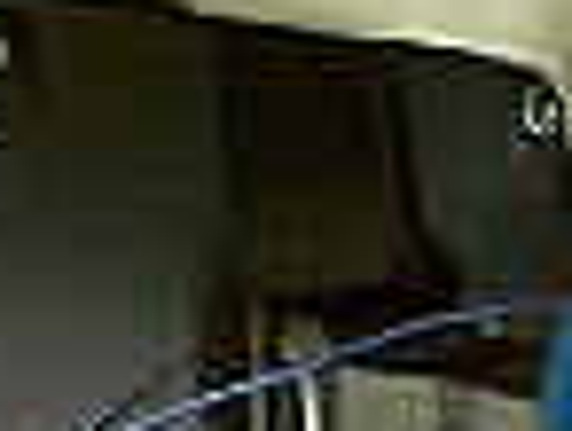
- So how far away from us is the spot at pixel column 137, row 90 in this picture?
- 527 mm.
- Please tell me the depth of the spot at pixel column 3, row 427 as seen from the camera.
- 465 mm.
- How much distance lies between the spot at pixel column 3, row 427 and the spot at pixel column 293, row 340, point to point?
- 177 mm.
- Tell me how far into the scene the spot at pixel column 97, row 152 sits, measured from the camera.
- 512 mm.
- What's the depth to the spot at pixel column 105, row 395?
- 487 mm.
- What's the 3D distance the spot at pixel column 19, row 215 to the spot at pixel column 105, row 395?
- 128 mm.
- depth from camera for the spot at pixel column 293, row 340
- 477 mm.
